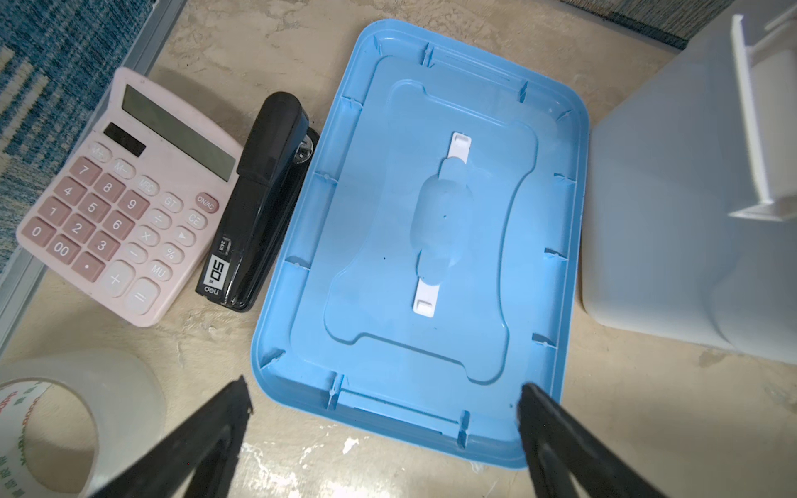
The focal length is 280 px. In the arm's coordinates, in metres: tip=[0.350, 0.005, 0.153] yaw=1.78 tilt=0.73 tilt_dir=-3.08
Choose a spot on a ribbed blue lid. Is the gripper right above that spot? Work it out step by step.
Ribbed blue lid: at (422, 242)
Going straight down, the gripper lands at: (356, 354)
Error right in the picture ≈ 0.055 m
Error up in the picture ≈ 0.086 m
Picture right, in the arm's axes = (cos(yaw), sin(yaw)) = (cos(1.78), sin(1.78)) = (-0.208, 0.978)
Picture up, in the arm's axes = (-sin(yaw), cos(yaw)) = (-0.978, -0.208)
Move = error right × picture right + error up × picture up = 0.055 × (-0.208, 0.978) + 0.086 × (-0.978, -0.208) = (-0.096, 0.036) m
Target = tip + move = (0.350, 0.005) + (-0.096, 0.036) = (0.254, 0.041) m
Distance to move = √((-0.096)² + 0.036²) = 0.103 m
Lined up (within 0.02 m)? 0.103 ≥ 0.02, so no
